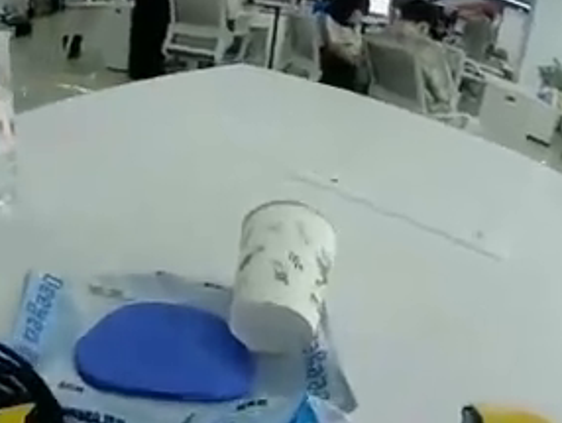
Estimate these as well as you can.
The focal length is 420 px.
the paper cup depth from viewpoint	24.7 centimetres
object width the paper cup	5.5 centimetres
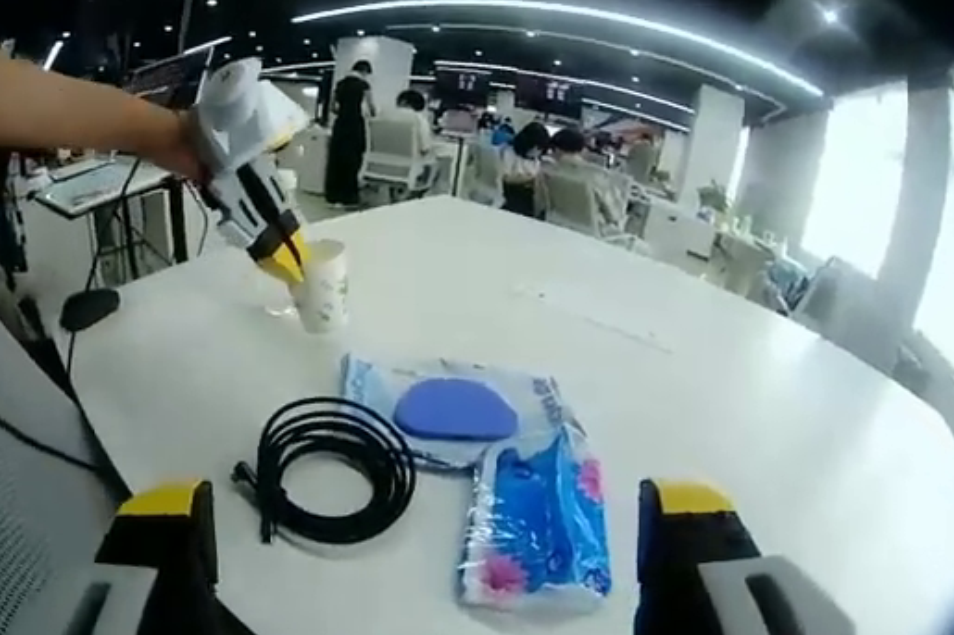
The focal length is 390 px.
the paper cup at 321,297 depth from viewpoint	37.8 centimetres
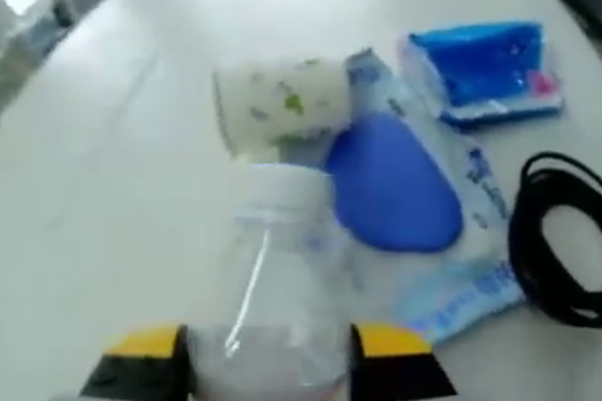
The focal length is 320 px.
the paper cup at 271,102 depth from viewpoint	18.4 centimetres
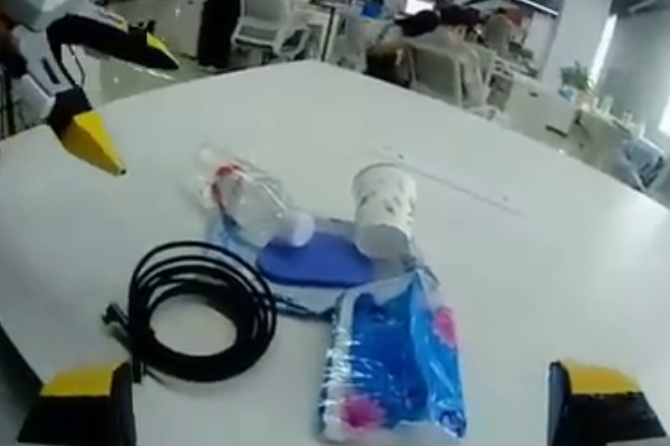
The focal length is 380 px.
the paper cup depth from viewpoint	37.7 centimetres
